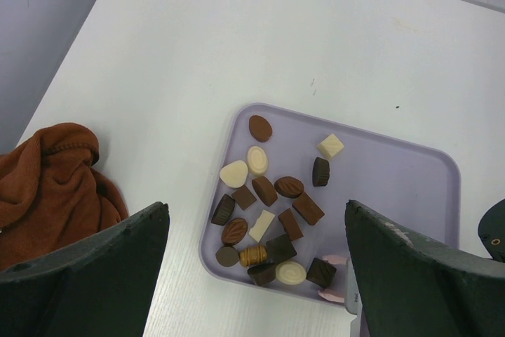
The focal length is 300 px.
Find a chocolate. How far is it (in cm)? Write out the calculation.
Pixel: (306, 207)
Edge pixels: (297, 198), (318, 220)
Size in the image = √((318 - 297)² + (220 - 198)²) = 30 px
True size ≈ 3.5 cm
Depth = focal length · true size / size in the image = 300 · 3.5 / 30 = 35.0 cm
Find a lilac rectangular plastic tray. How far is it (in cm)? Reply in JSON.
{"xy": [392, 173], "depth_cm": 39.6}
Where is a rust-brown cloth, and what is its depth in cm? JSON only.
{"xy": [41, 196], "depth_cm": 28.5}
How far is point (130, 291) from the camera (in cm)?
10.4
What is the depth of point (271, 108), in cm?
39.6
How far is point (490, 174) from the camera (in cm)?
41.5
